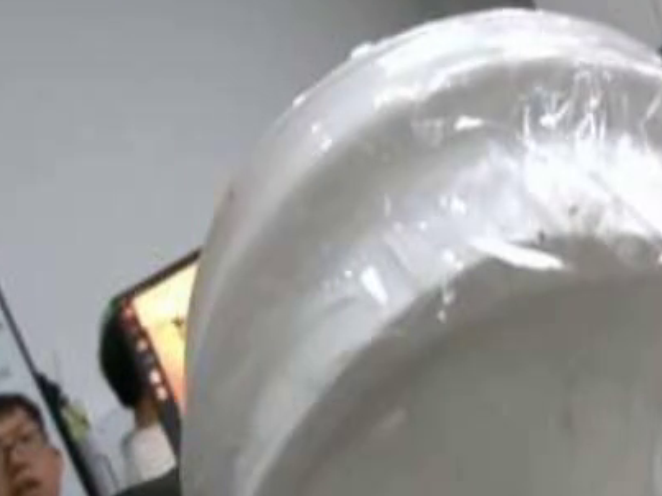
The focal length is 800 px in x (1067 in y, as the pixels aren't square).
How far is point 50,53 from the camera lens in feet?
11.384

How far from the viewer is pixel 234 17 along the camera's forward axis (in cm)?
446.7

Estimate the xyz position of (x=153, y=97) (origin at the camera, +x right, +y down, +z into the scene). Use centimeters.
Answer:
(-77.6, -49.3, 381.6)

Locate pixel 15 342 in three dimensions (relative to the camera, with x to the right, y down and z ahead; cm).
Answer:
(-103.9, 24.7, 282.6)

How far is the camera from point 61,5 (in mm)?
3605

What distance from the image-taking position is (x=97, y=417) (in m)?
2.979

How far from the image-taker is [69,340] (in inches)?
119.55

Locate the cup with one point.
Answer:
[518,477]

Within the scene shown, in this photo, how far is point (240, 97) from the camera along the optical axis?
425.9 cm

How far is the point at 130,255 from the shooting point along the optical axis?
339.0 cm

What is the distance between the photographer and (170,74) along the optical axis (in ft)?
12.917

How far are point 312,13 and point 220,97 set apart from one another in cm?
115.5
